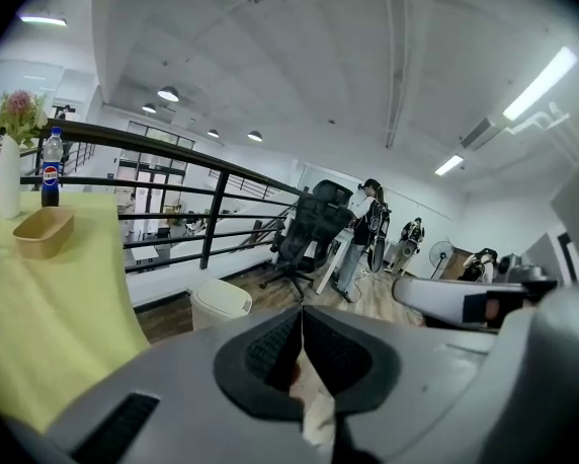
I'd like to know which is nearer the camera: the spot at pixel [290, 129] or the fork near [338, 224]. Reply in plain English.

I'd need a view that shows the fork, and this one doesn't.

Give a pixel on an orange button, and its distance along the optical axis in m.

I can't tell, because I don't see any orange button.

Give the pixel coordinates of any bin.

[220, 301]

